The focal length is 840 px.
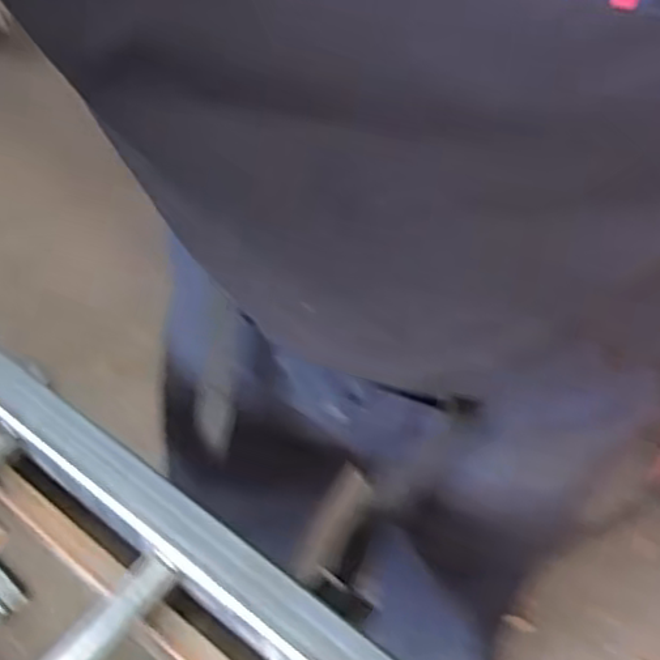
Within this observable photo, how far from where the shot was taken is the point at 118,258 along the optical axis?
1873 mm

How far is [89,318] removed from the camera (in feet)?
5.74

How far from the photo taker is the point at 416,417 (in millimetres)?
554

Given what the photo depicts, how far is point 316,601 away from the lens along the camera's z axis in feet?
1.74

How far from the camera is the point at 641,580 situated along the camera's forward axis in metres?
1.52

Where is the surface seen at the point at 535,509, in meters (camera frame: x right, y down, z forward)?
(0.153, 0.138, 0.670)

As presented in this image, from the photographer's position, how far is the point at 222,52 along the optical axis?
0.27 metres

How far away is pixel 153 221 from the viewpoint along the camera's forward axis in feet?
6.48

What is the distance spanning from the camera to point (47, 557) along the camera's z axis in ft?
4.59

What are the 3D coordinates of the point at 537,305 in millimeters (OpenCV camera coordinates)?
(82, -10, 355)

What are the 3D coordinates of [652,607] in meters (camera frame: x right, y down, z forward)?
(0.534, 0.469, 1.496)

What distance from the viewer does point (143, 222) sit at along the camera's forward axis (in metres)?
1.96
